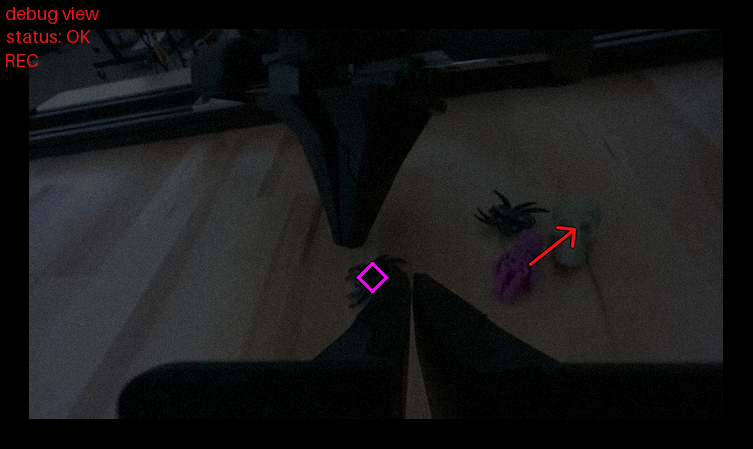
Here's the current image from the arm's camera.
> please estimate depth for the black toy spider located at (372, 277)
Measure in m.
0.16
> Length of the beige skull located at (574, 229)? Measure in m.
0.03
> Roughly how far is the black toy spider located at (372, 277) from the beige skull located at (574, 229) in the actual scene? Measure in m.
0.09
